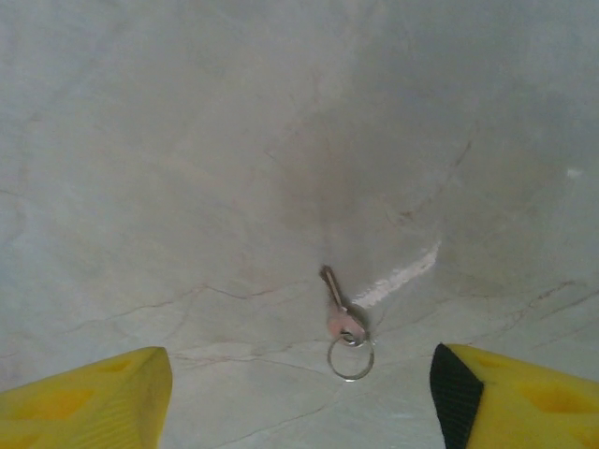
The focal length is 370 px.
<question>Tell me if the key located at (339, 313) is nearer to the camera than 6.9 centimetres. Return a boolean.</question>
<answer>false</answer>
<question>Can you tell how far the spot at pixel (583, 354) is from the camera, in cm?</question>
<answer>10 centimetres</answer>
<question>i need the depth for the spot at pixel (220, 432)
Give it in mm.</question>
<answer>183 millimetres</answer>
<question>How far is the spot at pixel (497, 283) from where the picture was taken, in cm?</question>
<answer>10 centimetres</answer>
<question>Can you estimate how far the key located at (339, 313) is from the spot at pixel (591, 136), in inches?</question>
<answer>3 inches</answer>
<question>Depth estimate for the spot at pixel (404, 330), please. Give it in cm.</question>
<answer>12 centimetres</answer>
